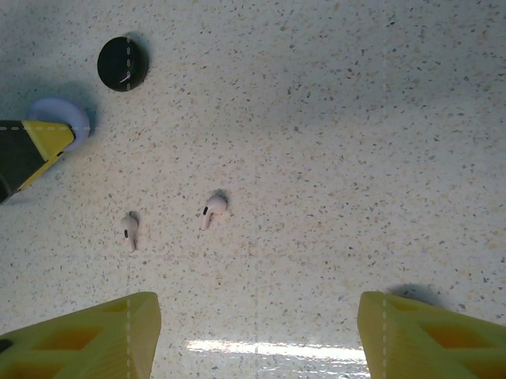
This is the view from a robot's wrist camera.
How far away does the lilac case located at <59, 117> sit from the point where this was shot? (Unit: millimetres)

Maybe 284 mm.

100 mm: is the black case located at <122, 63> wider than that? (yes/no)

no

